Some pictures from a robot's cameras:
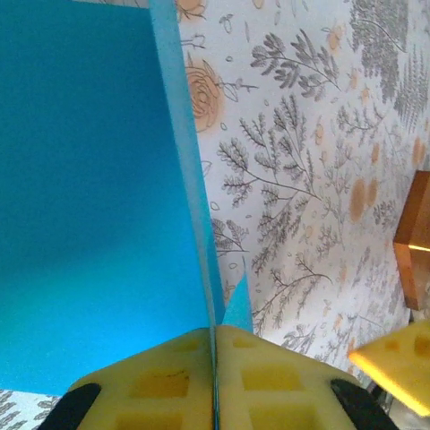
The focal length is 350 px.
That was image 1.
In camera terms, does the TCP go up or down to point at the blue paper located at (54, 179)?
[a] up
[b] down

a

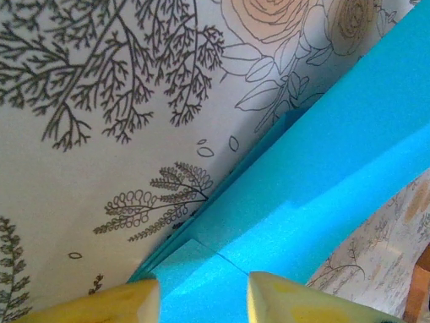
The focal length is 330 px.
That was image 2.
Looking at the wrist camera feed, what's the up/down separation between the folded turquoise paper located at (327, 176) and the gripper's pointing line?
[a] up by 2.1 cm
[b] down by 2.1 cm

a

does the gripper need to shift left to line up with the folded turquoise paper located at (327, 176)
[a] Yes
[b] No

b

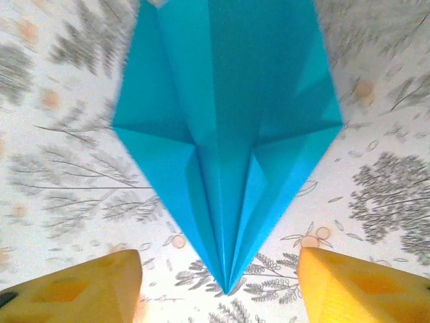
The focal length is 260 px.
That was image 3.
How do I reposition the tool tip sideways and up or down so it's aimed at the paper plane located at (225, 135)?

Right by 0.5 cm and up by 1.9 cm

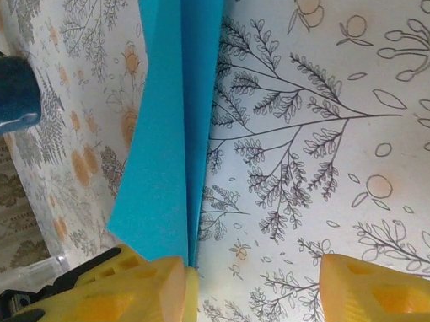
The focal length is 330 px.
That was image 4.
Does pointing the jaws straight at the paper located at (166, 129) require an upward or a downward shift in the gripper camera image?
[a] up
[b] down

a

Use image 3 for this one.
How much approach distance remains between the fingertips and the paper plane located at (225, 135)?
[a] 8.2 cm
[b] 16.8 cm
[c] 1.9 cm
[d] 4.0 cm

a

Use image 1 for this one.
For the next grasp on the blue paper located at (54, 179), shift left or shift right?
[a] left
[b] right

a

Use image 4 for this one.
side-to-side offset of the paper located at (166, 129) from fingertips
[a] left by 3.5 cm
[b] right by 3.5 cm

a

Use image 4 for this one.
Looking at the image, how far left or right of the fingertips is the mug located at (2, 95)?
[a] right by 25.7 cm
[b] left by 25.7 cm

b

